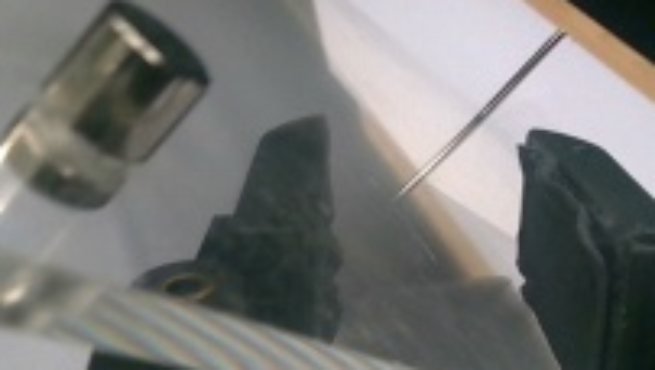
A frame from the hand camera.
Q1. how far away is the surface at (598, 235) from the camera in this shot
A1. 81 millimetres from the camera.

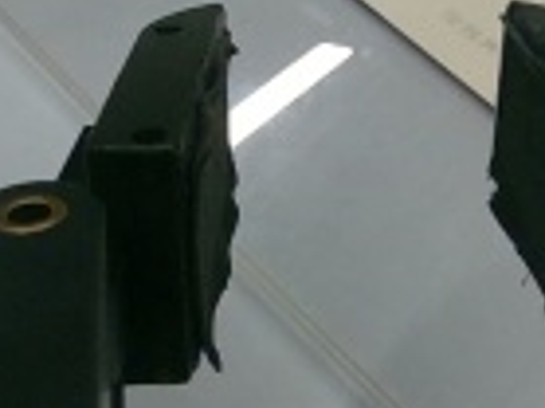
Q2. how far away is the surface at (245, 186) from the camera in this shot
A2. 175 millimetres from the camera.

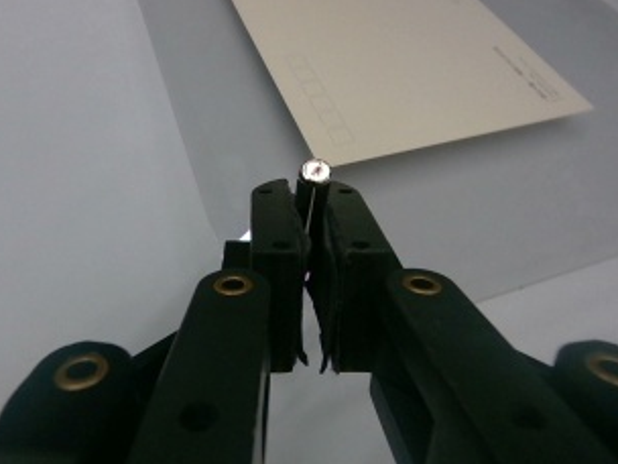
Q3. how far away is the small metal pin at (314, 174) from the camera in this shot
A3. 103 millimetres from the camera.

